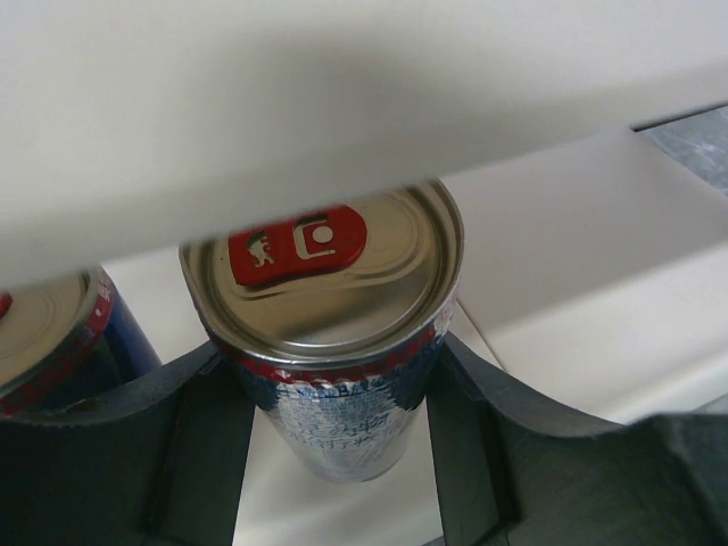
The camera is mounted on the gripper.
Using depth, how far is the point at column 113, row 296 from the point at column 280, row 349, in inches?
2.3 in.
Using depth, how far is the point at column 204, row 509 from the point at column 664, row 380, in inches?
9.1 in.
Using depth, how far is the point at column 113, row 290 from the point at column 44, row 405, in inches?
1.2 in.
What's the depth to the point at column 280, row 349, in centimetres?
7.3 cm.
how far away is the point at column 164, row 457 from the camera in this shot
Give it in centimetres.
7.3 cm.
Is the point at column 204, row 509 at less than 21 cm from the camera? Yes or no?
Yes.
